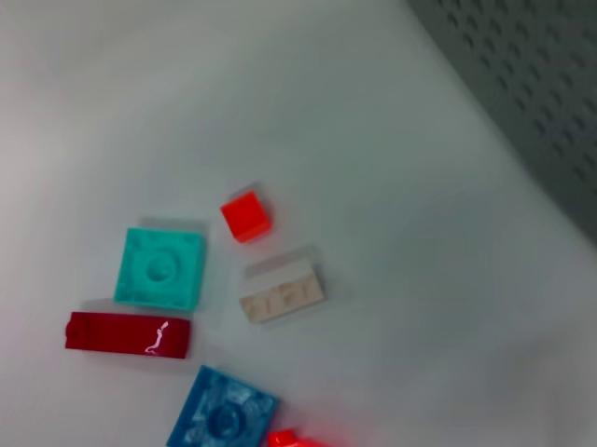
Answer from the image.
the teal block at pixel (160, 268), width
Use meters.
Around 0.03 meters
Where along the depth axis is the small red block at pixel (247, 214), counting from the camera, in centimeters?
Around 23 centimeters
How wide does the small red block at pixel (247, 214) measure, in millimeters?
Around 16 millimeters
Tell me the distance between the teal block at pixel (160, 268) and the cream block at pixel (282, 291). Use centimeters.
Around 5 centimeters
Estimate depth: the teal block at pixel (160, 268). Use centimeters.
Around 23 centimeters
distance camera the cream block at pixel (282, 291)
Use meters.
Around 0.23 meters
